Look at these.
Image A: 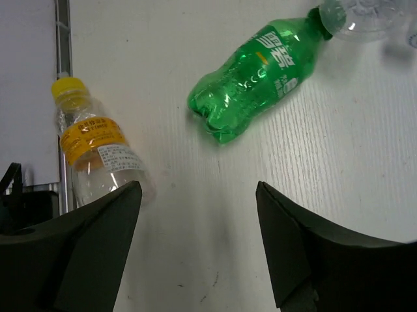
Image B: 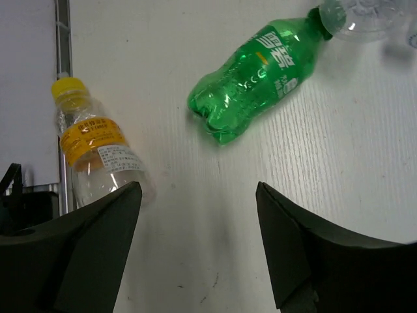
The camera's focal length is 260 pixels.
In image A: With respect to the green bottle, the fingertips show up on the left side of the frame.
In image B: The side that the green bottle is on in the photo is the right.
